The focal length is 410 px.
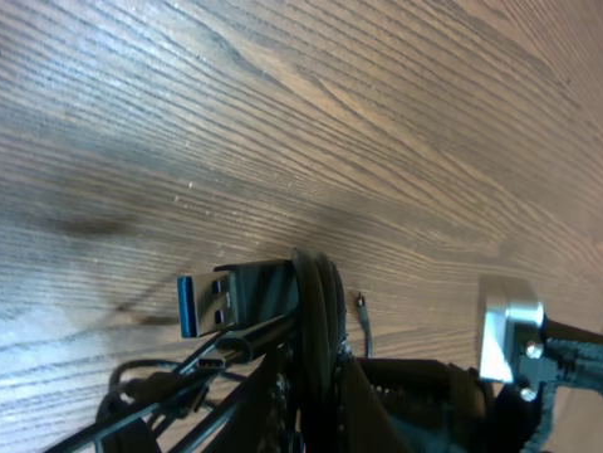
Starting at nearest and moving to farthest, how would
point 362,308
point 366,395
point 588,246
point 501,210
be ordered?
point 366,395 → point 362,308 → point 501,210 → point 588,246

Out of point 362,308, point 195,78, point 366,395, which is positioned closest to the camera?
point 366,395

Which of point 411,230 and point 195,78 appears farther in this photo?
point 411,230

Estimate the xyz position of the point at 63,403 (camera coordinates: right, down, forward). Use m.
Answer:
(-0.131, 0.097, 0.228)

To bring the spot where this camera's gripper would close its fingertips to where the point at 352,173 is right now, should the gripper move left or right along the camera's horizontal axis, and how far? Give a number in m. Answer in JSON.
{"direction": "right", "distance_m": 0.033}

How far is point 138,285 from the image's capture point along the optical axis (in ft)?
0.753

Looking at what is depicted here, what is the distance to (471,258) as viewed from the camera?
419 mm

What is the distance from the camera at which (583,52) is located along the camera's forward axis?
1.348ft

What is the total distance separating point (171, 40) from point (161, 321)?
15.4cm

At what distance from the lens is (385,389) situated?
8.32 inches

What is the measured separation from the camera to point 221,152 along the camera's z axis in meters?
0.231

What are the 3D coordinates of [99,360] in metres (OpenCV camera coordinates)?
(-0.113, 0.075, 0.232)

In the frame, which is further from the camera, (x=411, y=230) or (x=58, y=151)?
(x=411, y=230)

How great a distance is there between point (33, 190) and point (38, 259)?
1.34 inches

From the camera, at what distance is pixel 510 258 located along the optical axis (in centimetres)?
46.8

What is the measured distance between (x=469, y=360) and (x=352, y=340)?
0.227 m

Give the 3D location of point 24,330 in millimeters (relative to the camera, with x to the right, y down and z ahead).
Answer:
(-136, 51, 205)

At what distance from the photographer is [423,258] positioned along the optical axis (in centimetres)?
37.2

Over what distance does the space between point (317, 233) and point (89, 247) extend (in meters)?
0.143

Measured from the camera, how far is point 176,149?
0.710 ft

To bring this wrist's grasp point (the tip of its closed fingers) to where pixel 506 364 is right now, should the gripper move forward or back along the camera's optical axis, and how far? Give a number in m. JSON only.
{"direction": "forward", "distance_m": 0.077}

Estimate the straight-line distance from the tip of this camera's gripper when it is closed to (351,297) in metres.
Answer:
0.242

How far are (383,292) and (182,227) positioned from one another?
0.194 m

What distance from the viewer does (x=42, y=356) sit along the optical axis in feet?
0.701

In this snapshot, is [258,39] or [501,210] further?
[501,210]

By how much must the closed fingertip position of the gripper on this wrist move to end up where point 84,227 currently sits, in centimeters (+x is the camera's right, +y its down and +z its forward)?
(-11.0, -3.4, 11.0)

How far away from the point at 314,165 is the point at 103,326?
0.513ft
